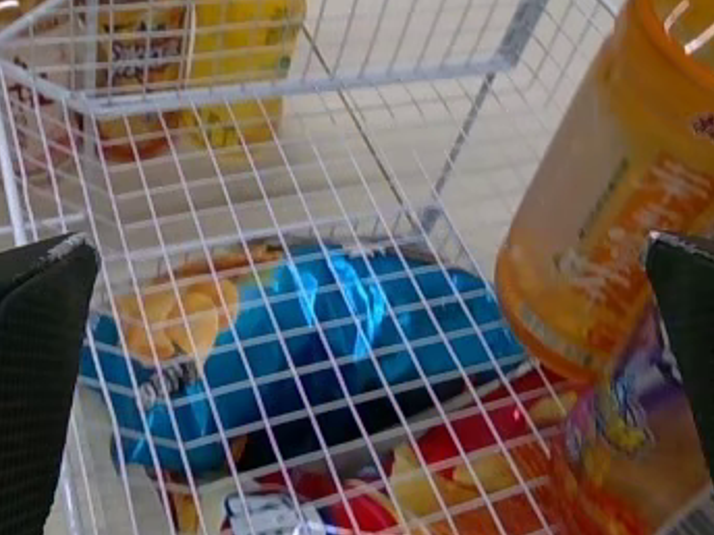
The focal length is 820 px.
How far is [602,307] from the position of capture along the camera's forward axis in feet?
0.82

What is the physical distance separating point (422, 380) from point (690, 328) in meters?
0.24

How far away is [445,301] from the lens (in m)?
0.35

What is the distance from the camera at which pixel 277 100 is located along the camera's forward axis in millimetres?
456

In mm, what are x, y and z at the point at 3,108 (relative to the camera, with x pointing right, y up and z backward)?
(-113, 50, -248)

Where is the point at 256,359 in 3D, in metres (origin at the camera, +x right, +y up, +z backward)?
(-0.038, -0.034, -0.308)

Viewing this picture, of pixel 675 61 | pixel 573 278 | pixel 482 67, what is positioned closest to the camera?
pixel 675 61

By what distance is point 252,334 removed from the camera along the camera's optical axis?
310mm

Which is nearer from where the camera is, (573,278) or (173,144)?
(573,278)

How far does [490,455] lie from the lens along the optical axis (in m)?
0.33

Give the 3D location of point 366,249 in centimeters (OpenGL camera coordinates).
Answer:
(0.3, 0.7, -33.9)

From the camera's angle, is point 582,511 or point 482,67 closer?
point 582,511

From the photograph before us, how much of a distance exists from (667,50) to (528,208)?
8.3cm

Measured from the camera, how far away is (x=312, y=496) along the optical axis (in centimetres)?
29.3

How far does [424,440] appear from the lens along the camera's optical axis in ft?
1.09

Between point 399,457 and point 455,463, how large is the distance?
2.3 centimetres

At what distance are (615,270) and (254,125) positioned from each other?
27.9 cm

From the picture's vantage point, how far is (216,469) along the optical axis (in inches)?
11.82

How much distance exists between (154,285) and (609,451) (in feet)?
0.66

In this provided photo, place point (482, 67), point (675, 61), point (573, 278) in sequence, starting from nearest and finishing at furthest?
1. point (675, 61)
2. point (573, 278)
3. point (482, 67)

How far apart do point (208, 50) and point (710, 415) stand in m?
0.36

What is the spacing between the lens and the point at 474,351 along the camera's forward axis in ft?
1.16
